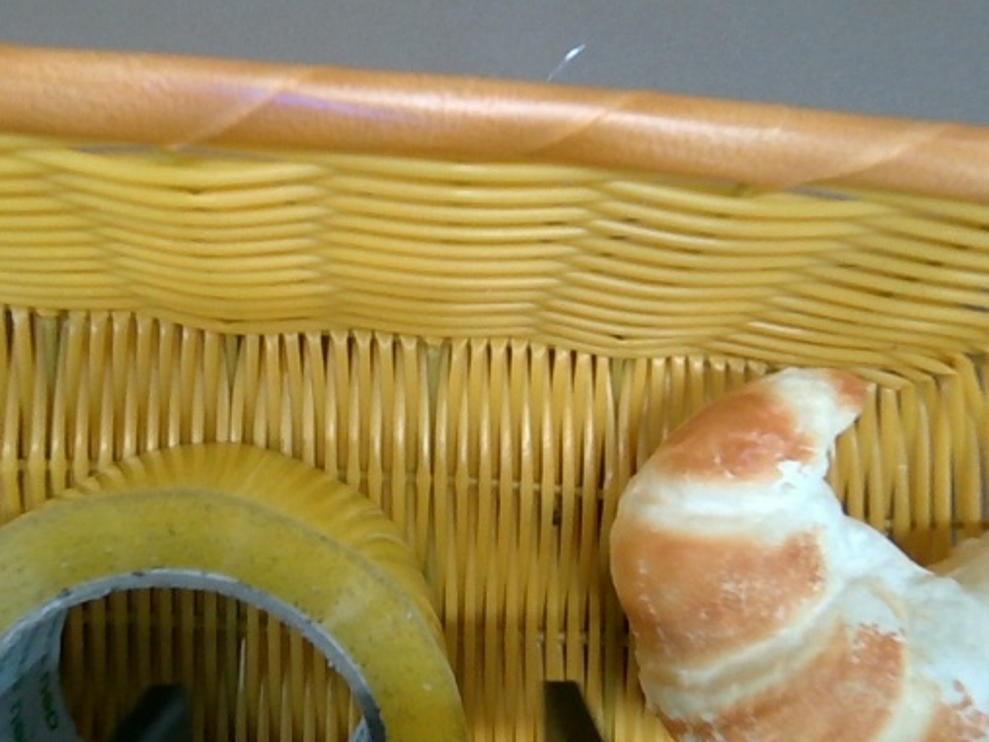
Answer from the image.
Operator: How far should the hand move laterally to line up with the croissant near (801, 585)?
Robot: 8.5 cm to the right.
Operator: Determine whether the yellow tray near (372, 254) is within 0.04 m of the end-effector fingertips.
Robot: No.
